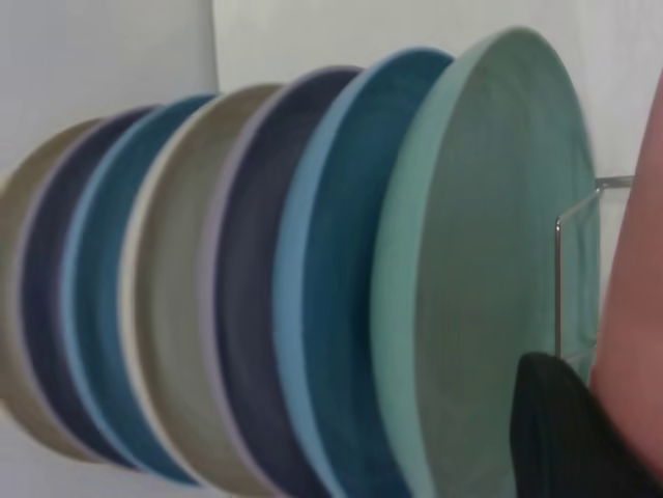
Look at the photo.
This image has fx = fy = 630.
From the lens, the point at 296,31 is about 43.0 centimetres away.
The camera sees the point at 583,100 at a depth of 34.7 centimetres.
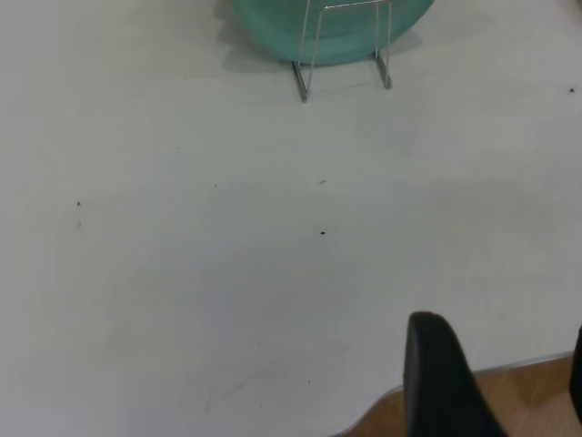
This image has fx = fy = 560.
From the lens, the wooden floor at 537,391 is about 42.5 centimetres away.
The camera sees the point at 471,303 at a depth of 45.7 centimetres.
